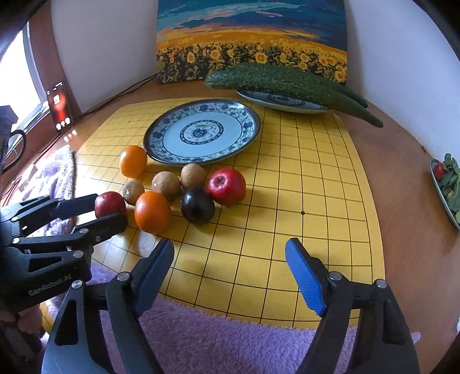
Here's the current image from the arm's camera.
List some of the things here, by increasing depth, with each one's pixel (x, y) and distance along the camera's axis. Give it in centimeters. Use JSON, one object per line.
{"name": "orange fruit", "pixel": [152, 211], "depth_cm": 12.3}
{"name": "brown round fruit", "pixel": [166, 183], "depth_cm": 14.3}
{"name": "brown round fruit", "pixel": [132, 189], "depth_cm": 14.5}
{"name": "brown round fruit", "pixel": [193, 175], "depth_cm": 15.0}
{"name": "orange fruit", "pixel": [133, 161], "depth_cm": 16.3}
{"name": "yellow grid board", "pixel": [304, 175], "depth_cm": 17.3}
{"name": "green cucumber", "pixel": [294, 83], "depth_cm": 20.4}
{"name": "blue and white plate", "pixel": [201, 131], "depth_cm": 21.8}
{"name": "blue and white plate", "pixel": [280, 102], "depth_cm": 25.9}

